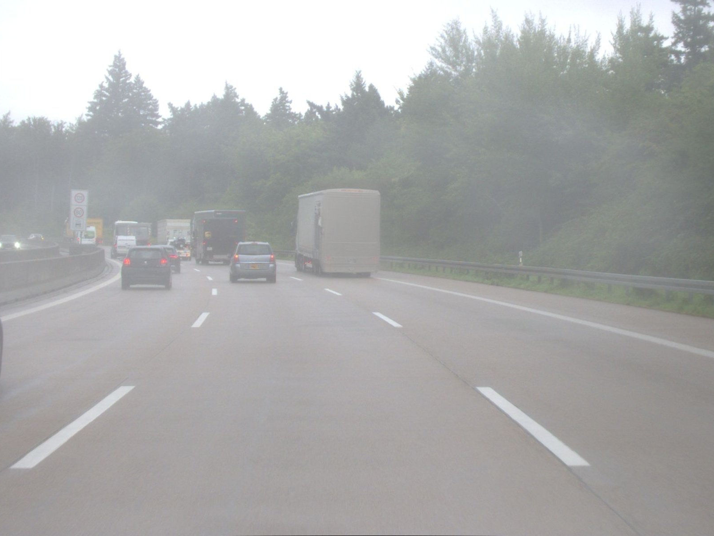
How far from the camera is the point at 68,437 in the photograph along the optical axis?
11.9 metres

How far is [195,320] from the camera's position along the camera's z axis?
28921 millimetres

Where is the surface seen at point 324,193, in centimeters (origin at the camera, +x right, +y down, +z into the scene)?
(-145, -329, 6773)

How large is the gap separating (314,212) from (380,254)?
11.4 ft

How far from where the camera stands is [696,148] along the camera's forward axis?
175 feet

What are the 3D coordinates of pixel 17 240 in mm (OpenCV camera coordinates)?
(-2429, -191, 10926)

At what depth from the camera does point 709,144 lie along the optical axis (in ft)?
178

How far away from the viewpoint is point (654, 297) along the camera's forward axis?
129 ft

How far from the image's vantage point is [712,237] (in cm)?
4578

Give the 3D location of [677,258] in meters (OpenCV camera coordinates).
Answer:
(10.41, -0.32, 49.74)

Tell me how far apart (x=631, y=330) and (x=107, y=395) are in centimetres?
1364

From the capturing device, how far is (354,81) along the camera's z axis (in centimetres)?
6729

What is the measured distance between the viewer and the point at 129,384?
53.5ft

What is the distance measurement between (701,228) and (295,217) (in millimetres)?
23182

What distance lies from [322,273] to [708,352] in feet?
153

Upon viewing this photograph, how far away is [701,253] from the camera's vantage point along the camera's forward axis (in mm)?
47672
